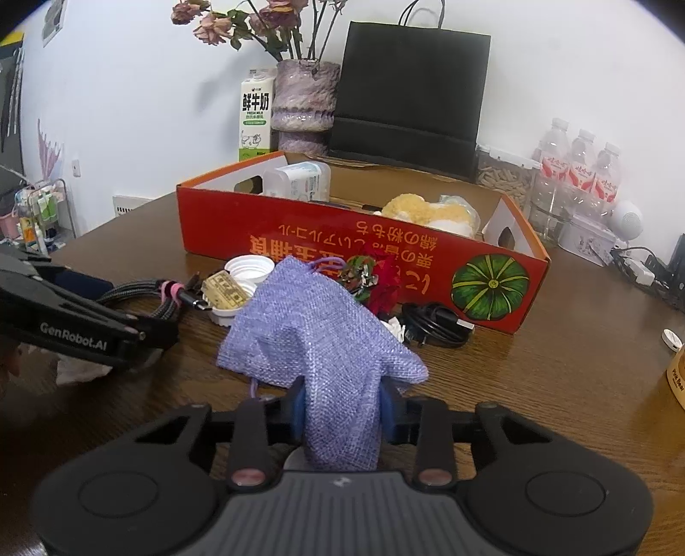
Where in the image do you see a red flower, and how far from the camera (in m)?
(383, 287), 0.193 m

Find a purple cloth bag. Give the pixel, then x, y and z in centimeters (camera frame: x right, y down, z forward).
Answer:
[316, 334], at (-1.2, 1.2, 14.7)

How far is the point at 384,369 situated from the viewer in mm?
143

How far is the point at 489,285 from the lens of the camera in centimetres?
21.9

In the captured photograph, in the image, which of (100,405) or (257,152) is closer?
(100,405)

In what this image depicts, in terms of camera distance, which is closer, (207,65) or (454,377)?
(454,377)

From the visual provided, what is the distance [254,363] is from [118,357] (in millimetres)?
72

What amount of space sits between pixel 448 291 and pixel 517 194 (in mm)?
363

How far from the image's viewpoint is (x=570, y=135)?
1.408ft

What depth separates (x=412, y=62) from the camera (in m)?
0.40

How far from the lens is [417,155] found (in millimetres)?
487

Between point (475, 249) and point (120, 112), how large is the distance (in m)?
1.25

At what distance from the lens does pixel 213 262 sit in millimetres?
285

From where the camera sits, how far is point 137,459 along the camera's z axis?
5.3cm

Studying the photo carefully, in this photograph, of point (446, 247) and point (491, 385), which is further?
point (446, 247)

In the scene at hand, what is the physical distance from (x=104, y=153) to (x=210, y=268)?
3.903ft

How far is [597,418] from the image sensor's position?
0.17 m

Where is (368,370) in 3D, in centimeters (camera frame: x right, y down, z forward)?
(1.1, 2.8, 14.1)

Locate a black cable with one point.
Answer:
(432,324)

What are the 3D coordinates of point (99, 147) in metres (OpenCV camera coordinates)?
(-1.001, -0.662, 0.887)
